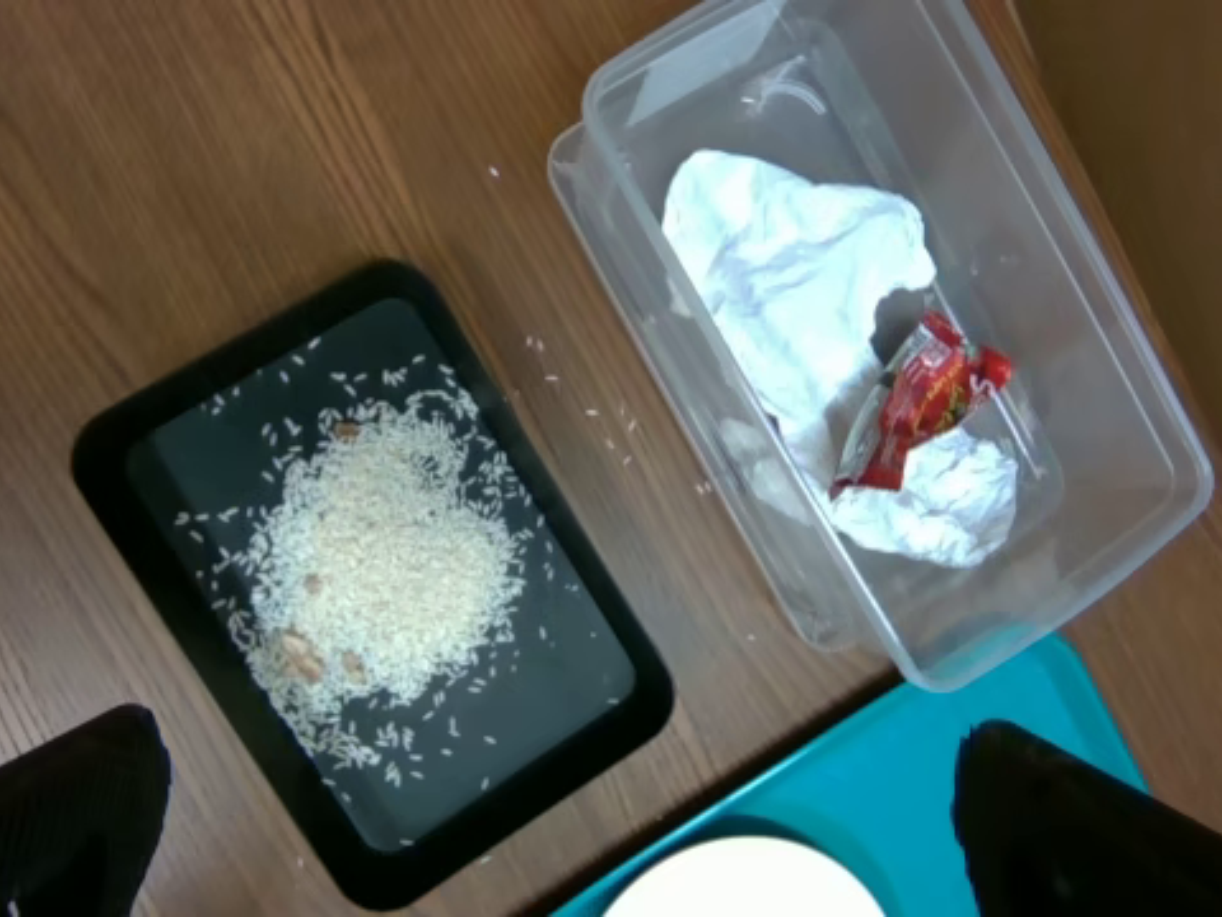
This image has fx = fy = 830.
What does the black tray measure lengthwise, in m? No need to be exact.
0.29

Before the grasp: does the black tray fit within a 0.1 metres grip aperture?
No.

